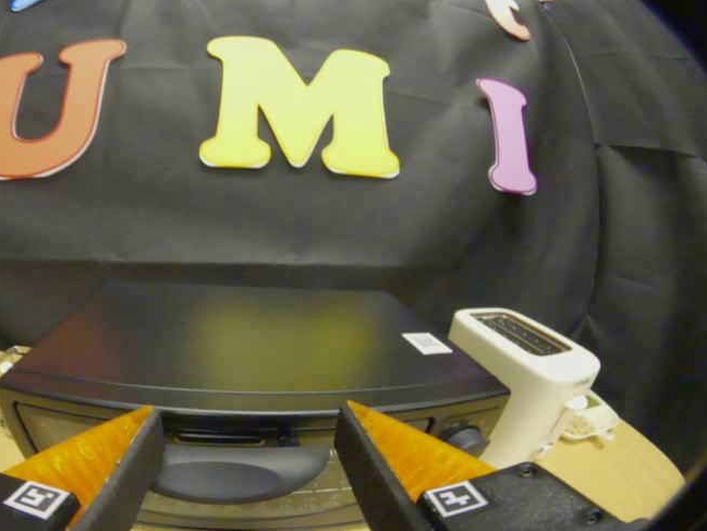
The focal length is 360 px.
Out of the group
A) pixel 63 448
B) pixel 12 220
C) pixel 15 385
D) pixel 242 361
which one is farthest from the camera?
pixel 12 220

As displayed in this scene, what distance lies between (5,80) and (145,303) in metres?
0.628

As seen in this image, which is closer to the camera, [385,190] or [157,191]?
[157,191]

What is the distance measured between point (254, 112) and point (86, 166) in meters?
0.298

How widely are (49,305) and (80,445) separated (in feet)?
1.695

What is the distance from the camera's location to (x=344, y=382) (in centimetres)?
19.7

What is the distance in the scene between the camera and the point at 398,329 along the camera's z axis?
28.9cm

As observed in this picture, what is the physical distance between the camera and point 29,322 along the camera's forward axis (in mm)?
402

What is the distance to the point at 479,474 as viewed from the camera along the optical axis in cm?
8.8

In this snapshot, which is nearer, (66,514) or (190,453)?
(66,514)

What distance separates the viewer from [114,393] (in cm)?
13.9

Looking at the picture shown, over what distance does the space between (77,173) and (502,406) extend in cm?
63.2

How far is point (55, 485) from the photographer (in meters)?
0.052

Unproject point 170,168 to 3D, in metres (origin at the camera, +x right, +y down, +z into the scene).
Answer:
(-0.275, -0.181, 0.486)

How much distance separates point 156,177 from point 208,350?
0.408 m

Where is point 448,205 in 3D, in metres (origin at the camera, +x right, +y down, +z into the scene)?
(0.187, -0.129, 0.663)

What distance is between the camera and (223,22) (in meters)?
0.505

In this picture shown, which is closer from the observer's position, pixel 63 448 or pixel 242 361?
pixel 63 448

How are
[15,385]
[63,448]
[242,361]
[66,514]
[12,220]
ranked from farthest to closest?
[12,220], [242,361], [15,385], [63,448], [66,514]

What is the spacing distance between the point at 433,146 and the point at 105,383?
2.230 ft

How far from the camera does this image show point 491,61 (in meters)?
0.717

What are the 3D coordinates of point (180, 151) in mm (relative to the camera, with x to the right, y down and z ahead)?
(-262, -216, 492)

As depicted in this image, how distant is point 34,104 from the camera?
0.369 metres
